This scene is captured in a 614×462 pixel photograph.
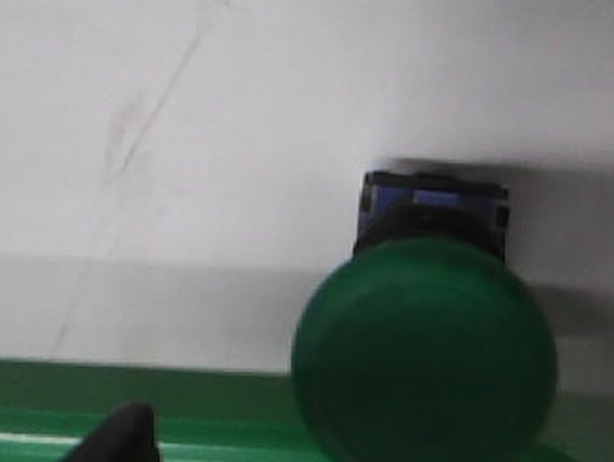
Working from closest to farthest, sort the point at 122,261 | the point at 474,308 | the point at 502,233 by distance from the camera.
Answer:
the point at 474,308 < the point at 502,233 < the point at 122,261

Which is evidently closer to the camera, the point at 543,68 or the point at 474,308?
the point at 474,308

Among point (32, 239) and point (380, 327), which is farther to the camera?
point (32, 239)

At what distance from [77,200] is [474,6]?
3.89 inches

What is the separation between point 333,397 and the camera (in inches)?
5.41

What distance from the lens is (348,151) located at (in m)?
0.205

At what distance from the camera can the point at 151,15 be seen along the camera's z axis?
207 mm

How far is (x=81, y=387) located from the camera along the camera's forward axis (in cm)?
20.7

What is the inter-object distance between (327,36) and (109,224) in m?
0.065

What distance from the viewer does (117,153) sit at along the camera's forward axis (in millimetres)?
213

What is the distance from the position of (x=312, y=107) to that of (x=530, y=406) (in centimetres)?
9.4

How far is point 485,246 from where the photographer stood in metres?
0.173

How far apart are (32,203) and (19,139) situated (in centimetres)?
1.5

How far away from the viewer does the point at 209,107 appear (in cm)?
20.9

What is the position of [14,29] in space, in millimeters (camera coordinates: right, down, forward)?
(-65, -45, 212)

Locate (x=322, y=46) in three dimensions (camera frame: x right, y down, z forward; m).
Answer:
(0.003, -0.041, 0.202)

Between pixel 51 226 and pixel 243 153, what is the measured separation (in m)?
0.047

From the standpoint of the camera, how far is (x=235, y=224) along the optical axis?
21.2cm

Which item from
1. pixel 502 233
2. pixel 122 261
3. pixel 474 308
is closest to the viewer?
pixel 474 308

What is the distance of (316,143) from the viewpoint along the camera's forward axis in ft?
0.677

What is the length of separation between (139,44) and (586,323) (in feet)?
0.388

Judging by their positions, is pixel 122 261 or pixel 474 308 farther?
pixel 122 261

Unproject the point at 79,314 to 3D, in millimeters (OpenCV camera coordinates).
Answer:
(-52, 19, 218)
